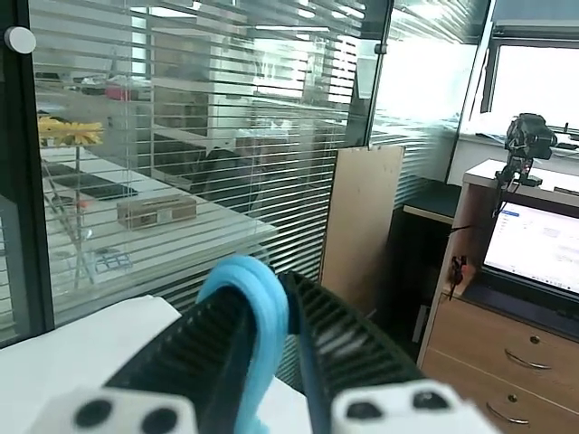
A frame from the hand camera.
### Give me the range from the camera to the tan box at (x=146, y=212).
Around 804 mm.

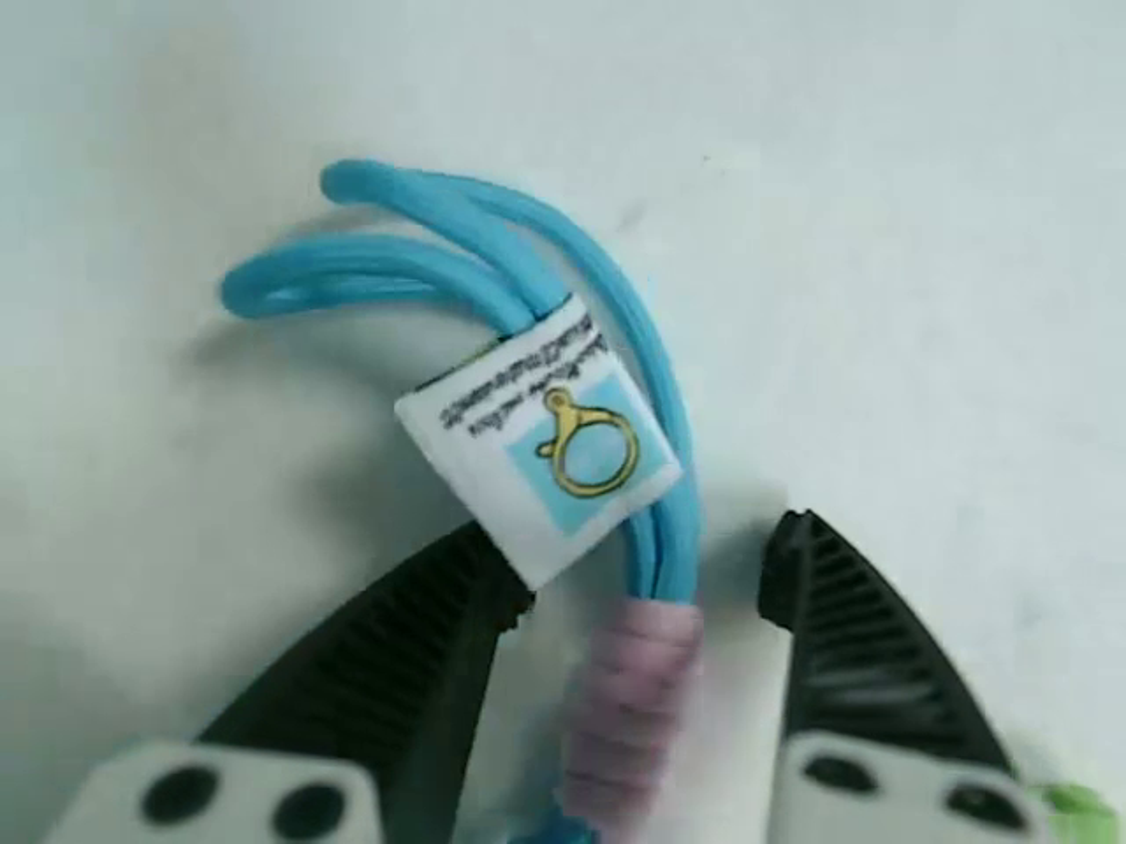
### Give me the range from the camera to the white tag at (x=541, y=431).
Around 118 mm.

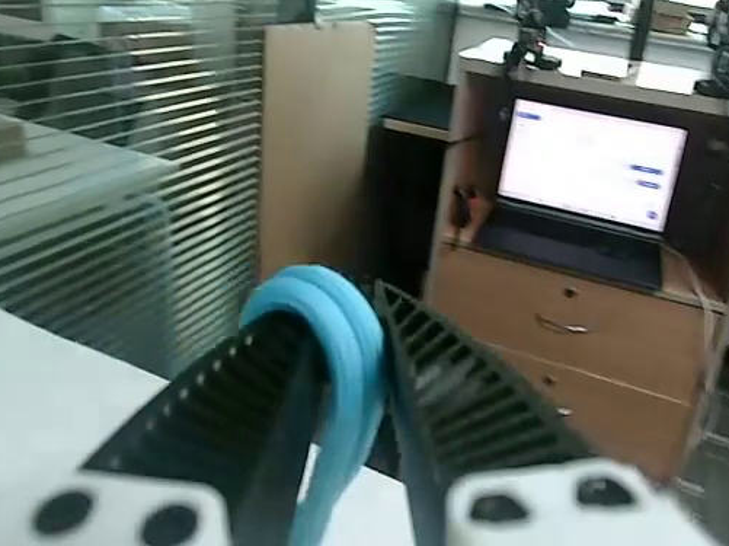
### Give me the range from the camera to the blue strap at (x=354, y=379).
Around 117 mm.

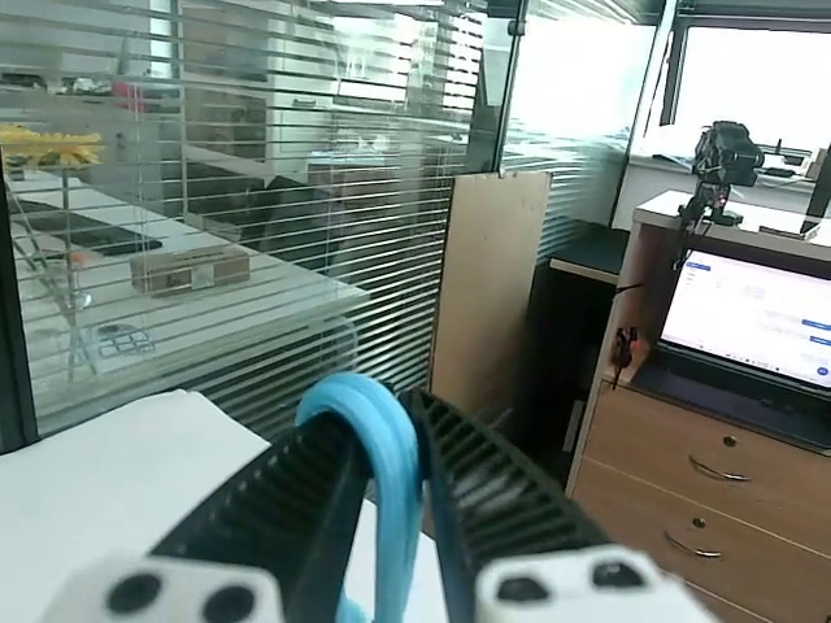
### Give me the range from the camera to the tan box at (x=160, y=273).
Around 770 mm.

